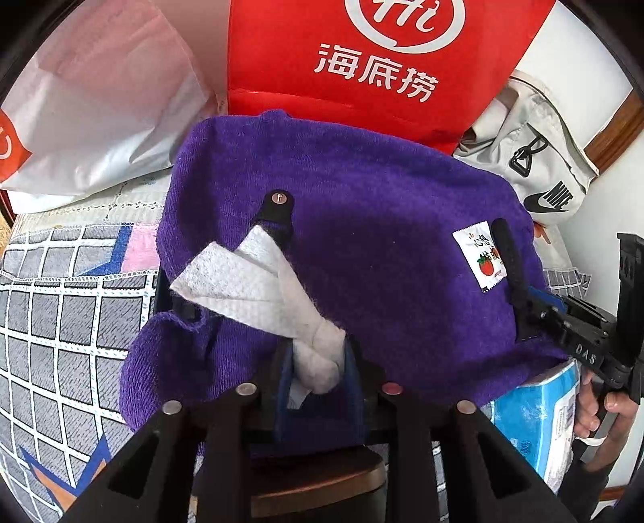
Prompt: Give me the range from the camera to pixel (x=294, y=108).
Response: 0.166 m.

Prompt: What's the camera's distance to pixel (x=282, y=213)?
Response: 0.163 m.

Prompt: Estimate how far from the lens pixel (x=283, y=196) is.
Response: 0.169 m.

Prompt: Say the depth of pixel (x=276, y=130).
Response: 0.158 m.

